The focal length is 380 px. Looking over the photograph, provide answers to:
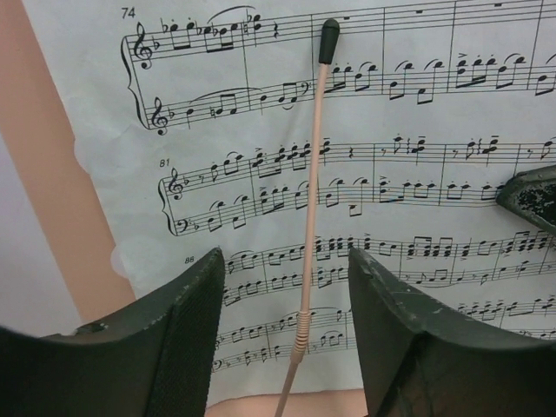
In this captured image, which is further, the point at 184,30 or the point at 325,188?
the point at 325,188

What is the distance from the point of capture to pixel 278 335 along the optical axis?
0.181m

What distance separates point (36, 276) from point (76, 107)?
2.069 ft

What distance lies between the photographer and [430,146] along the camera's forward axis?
0.443 feet

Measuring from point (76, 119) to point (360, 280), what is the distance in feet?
0.338

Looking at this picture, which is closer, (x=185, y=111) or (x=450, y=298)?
(x=185, y=111)

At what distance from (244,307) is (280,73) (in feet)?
0.328

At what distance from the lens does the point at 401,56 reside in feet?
0.407

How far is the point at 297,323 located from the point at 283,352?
0.022 metres

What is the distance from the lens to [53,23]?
0.355 feet

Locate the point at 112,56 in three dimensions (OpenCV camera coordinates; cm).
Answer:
(-4.9, -4.5, 11.1)

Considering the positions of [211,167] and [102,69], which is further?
[211,167]

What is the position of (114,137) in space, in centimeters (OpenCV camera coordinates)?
(-5.2, -2.3, 12.1)

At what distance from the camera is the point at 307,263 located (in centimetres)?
16.1

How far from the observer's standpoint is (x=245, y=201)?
0.478 ft

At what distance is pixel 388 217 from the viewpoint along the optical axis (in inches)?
5.97

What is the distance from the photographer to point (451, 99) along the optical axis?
127 mm

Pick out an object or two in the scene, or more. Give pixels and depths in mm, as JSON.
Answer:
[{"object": "page", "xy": [433, 114], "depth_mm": 130}]
